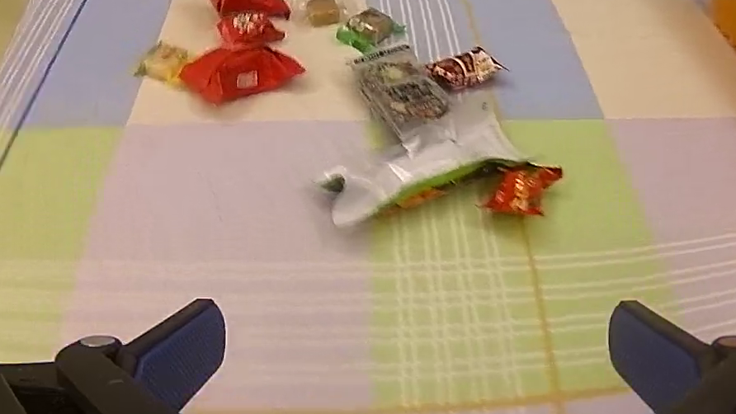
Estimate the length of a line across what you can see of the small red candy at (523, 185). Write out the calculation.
True size ≈ 2.8 cm
Edges: (519, 217), (526, 164)
Apparent size = √((526 − 519)² + (217 − 164)²) = 53 px
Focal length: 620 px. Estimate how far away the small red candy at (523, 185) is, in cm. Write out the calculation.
Distance = focal length × true size ÷ apparent size = 620 × 2.8 ÷ 53 = 32.8 cm
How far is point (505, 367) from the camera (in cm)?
25.7
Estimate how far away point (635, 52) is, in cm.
43.6
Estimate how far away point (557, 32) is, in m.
0.44
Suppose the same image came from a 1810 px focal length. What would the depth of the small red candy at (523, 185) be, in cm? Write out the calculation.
Distance = focal length × true size ÷ apparent size = 1810 × 2.8 ÷ 53 = 95.6 cm
